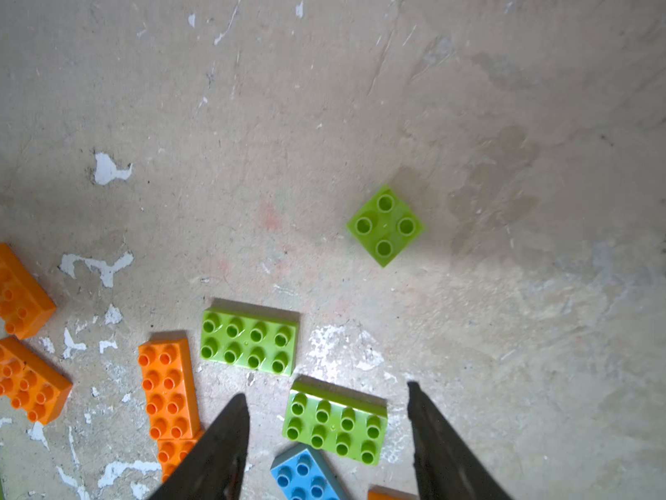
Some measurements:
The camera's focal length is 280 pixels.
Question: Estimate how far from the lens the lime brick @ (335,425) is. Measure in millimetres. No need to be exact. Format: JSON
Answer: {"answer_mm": 179}

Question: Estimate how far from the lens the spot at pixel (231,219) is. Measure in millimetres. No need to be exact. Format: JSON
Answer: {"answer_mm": 186}

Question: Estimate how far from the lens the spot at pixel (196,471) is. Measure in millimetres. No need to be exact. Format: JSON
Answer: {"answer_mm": 63}

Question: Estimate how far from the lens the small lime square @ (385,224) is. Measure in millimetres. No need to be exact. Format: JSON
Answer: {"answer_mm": 156}

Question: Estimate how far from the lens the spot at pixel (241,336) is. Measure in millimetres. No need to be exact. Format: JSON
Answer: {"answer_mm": 182}

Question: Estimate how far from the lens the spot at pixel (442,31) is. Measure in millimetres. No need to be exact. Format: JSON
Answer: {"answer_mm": 164}

